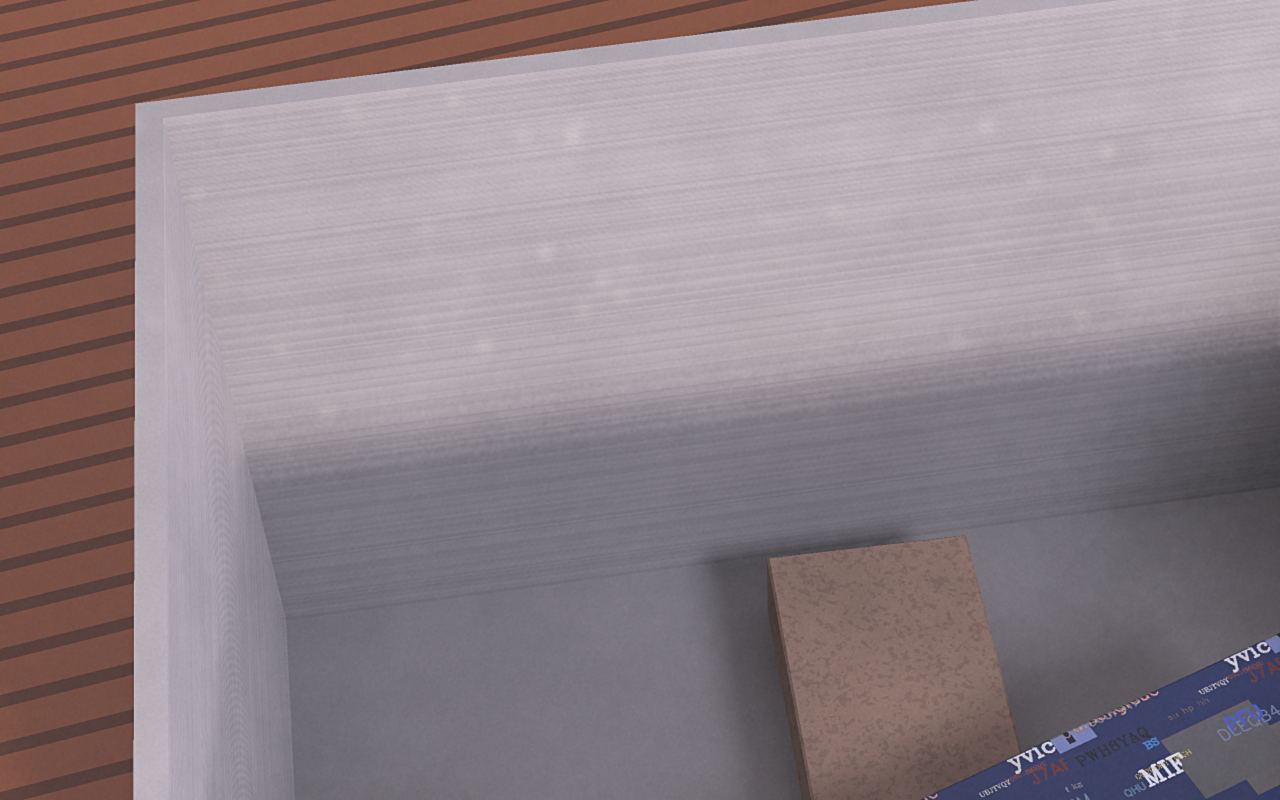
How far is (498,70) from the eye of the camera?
679 millimetres

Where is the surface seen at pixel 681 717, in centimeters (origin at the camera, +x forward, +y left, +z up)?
(79.9, -1.3, -10.0)

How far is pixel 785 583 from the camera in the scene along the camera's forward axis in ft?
2.615

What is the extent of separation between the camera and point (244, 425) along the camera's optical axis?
0.763 metres

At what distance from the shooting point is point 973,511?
0.838 m

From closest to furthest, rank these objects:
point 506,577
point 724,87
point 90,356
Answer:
point 724,87 → point 506,577 → point 90,356

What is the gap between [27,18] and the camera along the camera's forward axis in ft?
3.470

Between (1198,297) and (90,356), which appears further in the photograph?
(90,356)

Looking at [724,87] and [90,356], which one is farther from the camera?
[90,356]

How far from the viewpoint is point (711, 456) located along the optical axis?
0.801m

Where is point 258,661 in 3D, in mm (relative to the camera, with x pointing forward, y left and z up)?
(732, 110, -75)

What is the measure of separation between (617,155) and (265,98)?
98 millimetres

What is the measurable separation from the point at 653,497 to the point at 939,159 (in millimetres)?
157

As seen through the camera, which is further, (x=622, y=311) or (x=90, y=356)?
(x=90, y=356)

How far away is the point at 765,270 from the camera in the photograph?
0.744 metres

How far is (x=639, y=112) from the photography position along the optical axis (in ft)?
2.275

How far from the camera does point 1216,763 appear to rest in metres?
0.694

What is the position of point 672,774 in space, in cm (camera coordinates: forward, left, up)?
(78.5, -1.0, -11.5)

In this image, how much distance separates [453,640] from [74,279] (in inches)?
9.14

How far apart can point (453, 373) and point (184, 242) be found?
0.105m

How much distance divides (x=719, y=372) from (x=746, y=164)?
0.084 m

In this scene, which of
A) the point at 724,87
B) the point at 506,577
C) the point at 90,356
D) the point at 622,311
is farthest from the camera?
the point at 90,356

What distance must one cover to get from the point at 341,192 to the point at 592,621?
192 mm
